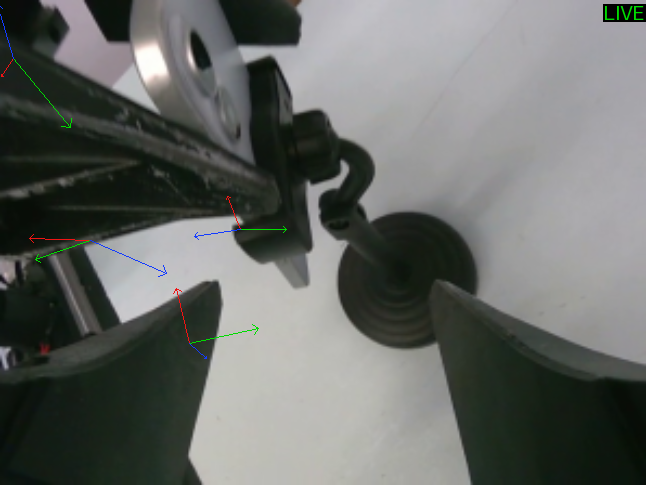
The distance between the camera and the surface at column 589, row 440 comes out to 2.4 inches.
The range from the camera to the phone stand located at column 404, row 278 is 12.3 inches.
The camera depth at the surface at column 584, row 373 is 2.6 inches.
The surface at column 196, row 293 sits 5.0 inches from the camera.
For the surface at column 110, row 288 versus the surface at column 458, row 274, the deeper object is the surface at column 110, row 288.
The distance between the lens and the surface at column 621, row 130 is 11.8 inches.
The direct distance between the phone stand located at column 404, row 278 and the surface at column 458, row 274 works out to 1.6 inches.
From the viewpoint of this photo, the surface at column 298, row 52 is 18.2 inches away.
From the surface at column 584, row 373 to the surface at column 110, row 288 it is 19.6 inches.
